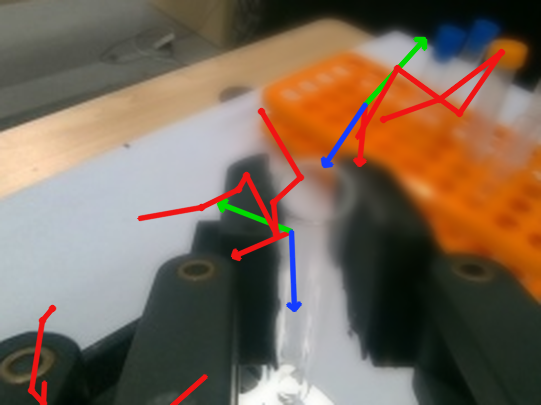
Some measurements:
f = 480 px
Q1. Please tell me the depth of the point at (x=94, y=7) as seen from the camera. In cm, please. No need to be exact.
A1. 211

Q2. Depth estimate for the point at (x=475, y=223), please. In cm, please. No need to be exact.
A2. 30

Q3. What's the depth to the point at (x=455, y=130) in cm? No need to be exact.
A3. 38

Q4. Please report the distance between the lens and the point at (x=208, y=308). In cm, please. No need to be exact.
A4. 6

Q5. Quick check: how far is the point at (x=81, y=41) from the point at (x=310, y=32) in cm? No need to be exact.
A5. 154

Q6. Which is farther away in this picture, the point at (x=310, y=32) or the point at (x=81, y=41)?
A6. point at (x=81, y=41)

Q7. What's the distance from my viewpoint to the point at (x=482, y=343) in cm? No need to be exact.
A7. 6

